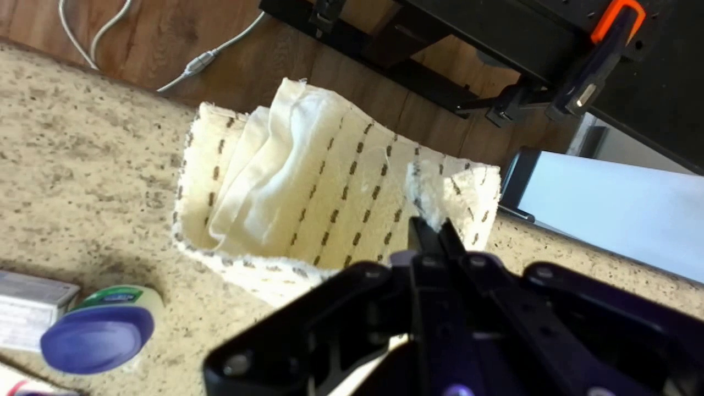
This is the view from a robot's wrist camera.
The beige speckled stone-look counter near (88, 164) and pixel (666, 99) are 18.8 inches apart.
The camera depth at the beige speckled stone-look counter near (88, 164) is 10.7 inches.
Pixel (80, 152) appears at a camera distance of 10.6 inches.
